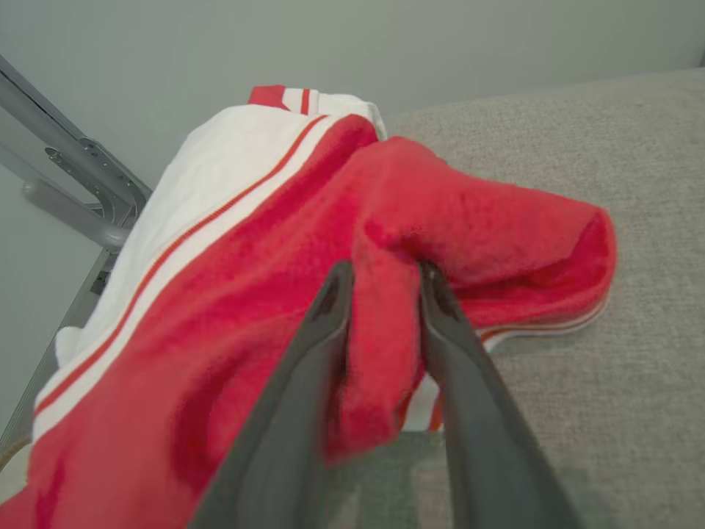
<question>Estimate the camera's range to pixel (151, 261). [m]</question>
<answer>0.140 m</answer>
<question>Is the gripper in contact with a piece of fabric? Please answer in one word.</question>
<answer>Yes</answer>
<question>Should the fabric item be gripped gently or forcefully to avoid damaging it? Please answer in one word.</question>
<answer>Gently</answer>
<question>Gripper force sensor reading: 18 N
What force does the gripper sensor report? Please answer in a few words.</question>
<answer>18 N</answer>
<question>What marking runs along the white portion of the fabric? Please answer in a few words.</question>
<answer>A thin red stripe</answer>
